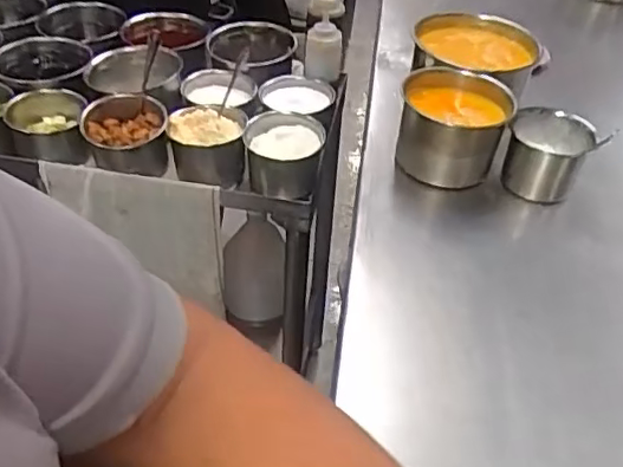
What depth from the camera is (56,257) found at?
0.887 feet

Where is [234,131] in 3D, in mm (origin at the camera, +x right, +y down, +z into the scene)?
(-113, -150, 995)

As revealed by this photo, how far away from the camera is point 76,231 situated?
28.8 cm

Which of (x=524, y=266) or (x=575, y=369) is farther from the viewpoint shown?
(x=524, y=266)

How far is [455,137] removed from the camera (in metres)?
0.931

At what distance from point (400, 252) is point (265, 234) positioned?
0.598m

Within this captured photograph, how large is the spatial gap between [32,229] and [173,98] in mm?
889

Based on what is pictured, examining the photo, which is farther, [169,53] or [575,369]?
[169,53]

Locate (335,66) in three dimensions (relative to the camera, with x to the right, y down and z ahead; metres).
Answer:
(0.041, -0.289, 1.171)

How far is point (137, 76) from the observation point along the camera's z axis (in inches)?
46.65

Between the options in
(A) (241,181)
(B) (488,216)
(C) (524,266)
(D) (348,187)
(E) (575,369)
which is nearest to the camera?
(E) (575,369)

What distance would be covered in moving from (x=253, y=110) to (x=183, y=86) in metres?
0.136

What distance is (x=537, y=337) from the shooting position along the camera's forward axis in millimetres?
741

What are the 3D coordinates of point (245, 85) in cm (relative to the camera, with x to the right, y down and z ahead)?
(-11.2, -24.9, 114.1)

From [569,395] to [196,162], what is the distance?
24.28 inches

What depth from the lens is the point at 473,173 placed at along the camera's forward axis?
92.8 centimetres

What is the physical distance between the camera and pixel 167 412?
31.0 centimetres

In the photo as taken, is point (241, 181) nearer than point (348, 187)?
Yes

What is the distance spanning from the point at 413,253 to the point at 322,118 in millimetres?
315

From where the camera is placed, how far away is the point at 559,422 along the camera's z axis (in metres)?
0.674

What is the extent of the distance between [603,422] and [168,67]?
881 millimetres

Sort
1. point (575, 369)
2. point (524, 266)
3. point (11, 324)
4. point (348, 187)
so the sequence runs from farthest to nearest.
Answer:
point (348, 187) > point (524, 266) > point (575, 369) > point (11, 324)

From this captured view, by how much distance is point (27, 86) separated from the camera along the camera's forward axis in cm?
105.6
